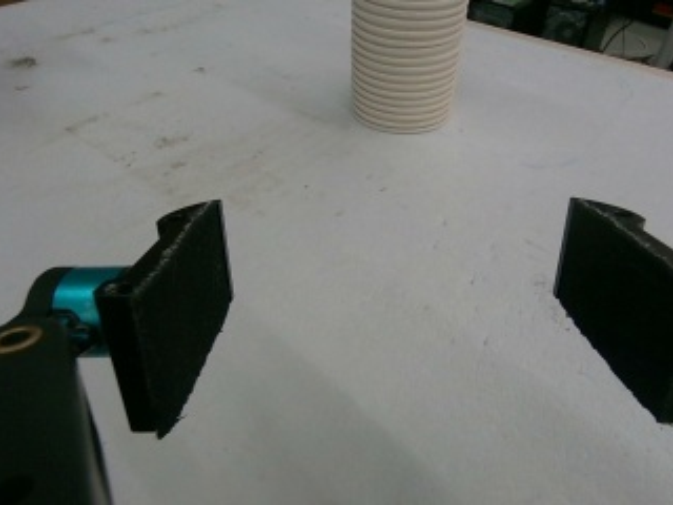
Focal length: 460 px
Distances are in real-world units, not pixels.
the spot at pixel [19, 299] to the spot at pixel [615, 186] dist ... 12 inches
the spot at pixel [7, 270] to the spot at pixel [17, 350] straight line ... 8 inches
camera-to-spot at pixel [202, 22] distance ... 19 inches
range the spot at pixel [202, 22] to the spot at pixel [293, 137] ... 10 inches
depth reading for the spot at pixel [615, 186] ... 10 inches
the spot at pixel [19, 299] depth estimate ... 8 inches
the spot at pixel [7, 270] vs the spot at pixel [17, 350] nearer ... The spot at pixel [17, 350]
